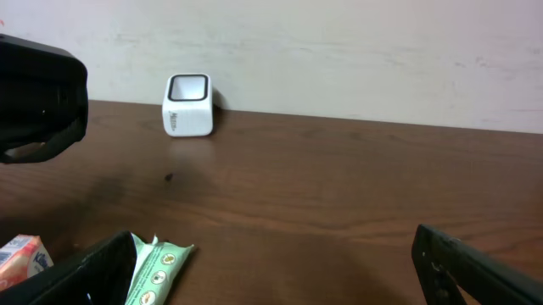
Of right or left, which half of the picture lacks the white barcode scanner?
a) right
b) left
a) right
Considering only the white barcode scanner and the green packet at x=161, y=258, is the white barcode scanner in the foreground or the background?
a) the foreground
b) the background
b) the background
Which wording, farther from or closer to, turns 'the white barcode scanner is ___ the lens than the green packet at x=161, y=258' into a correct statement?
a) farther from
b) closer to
a) farther from
